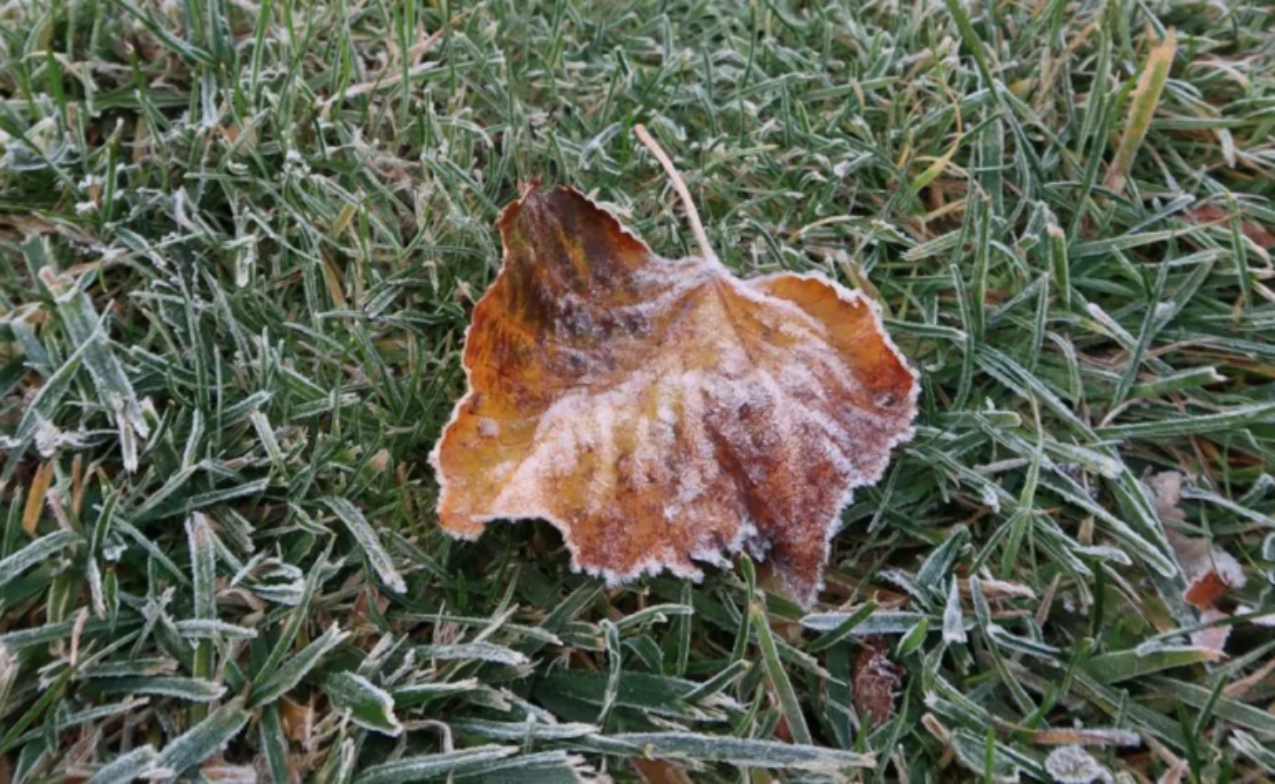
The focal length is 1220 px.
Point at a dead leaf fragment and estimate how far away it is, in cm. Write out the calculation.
Position in the image: (666, 401)
Endpoints: (464, 361), (902, 441)
Apparent span = sqrt((902 - 464)**2 + (441 - 361)**2) = 445 px
Actual span ~ 7.6 cm
Distance from the camera = focal length * actual span / apparent span = 1220 * 7.6 / 445 = 20.8 cm
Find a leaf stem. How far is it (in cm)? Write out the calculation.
Position in the image: (678, 188)
Endpoints: (641, 123), (716, 258)
Apparent span = sqrt((716 - 641)**2 + (258 - 123)**2) = 154 px
Actual span ~ 2.8 cm
Distance from the camera = focal length * actual span / apparent span = 1220 * 2.8 / 154 = 22.2 cm
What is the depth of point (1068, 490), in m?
0.22
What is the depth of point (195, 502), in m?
0.21
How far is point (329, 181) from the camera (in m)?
0.24
